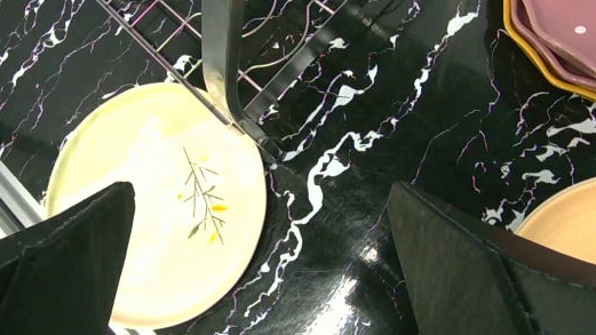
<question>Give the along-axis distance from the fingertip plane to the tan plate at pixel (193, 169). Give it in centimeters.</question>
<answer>Approx. 14.7 centimetres</answer>
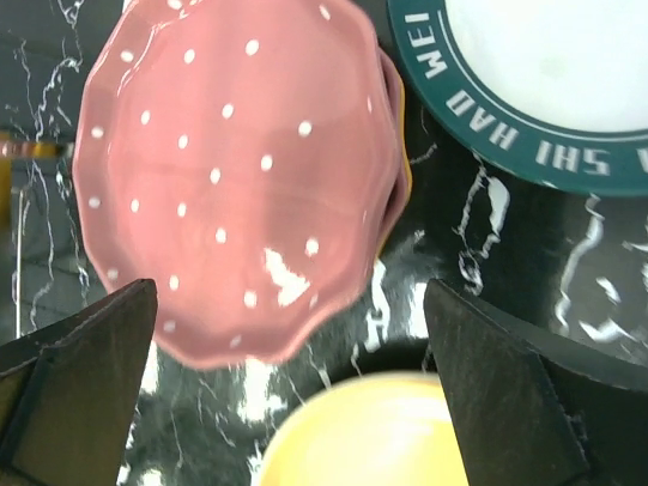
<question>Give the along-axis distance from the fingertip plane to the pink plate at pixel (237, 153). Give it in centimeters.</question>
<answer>Approx. 9.4 centimetres</answer>
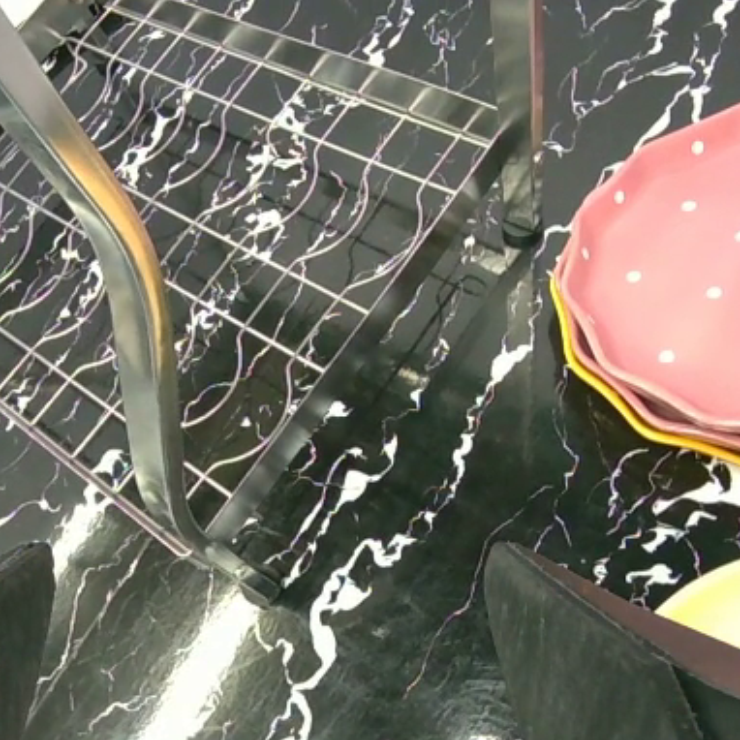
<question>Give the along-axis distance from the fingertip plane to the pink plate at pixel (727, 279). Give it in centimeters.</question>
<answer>Approx. 21.4 centimetres</answer>
